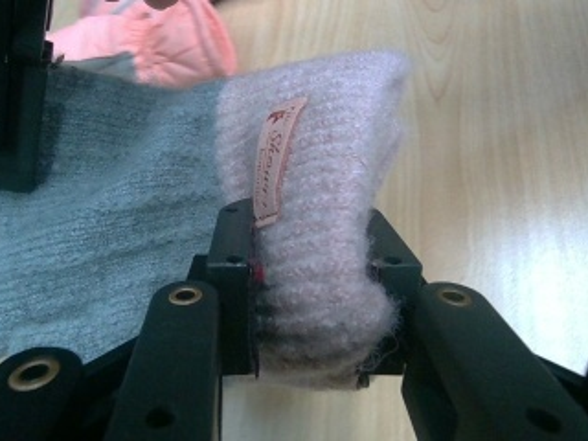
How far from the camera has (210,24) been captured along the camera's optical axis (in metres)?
0.288

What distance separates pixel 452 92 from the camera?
0.817 feet

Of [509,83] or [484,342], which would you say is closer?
[484,342]

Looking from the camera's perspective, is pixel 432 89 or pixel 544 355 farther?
pixel 432 89

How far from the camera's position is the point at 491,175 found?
0.221 m

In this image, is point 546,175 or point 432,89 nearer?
point 546,175

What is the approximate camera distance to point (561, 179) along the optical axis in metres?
0.212

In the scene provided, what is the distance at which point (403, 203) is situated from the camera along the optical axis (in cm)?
22.5

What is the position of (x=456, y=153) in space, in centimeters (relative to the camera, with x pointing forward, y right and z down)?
(23.1, 9.0, -3.8)

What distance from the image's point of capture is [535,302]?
19.0 centimetres

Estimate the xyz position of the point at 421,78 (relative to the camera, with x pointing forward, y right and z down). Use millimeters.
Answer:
(259, 80, -90)

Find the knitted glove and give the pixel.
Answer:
(98, 212)

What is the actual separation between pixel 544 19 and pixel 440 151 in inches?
4.39

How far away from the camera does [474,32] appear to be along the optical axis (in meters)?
0.265

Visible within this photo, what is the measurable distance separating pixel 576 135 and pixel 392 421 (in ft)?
0.569

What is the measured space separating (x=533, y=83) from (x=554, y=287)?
0.120 metres

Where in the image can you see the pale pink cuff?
[320,184]

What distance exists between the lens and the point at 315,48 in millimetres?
294

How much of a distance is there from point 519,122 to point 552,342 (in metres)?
0.118
